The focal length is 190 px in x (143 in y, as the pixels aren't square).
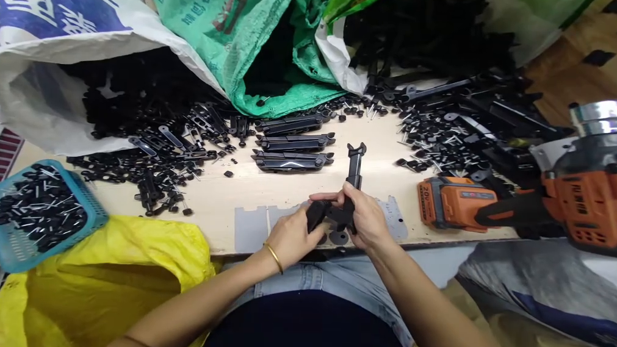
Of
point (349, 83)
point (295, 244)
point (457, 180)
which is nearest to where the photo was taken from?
point (295, 244)

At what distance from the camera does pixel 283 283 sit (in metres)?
0.324

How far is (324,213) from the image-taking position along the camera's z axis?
0.289m

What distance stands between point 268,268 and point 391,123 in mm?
432

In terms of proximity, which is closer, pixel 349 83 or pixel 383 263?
pixel 383 263

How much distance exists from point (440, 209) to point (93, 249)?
653mm

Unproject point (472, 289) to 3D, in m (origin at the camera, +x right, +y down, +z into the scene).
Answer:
(0.584, 0.551, 0.831)

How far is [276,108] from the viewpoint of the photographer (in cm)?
41.8

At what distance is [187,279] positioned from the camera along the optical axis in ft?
1.028

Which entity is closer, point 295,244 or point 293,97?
point 295,244

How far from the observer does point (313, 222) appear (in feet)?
0.931

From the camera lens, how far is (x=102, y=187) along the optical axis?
0.382 meters

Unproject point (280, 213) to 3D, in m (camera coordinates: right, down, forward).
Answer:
(-0.059, 0.103, 0.382)

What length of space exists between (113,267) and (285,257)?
0.597 meters

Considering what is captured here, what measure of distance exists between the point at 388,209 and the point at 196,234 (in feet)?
1.216

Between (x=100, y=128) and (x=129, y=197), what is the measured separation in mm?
248

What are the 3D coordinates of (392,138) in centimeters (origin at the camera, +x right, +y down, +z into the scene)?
(17.8, -10.1, 43.8)

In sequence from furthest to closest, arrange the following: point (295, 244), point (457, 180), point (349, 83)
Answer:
point (349, 83), point (457, 180), point (295, 244)

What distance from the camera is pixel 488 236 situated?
0.395 m

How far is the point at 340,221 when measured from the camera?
0.276m

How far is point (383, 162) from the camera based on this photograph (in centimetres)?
42.7

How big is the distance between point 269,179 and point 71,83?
0.644 meters
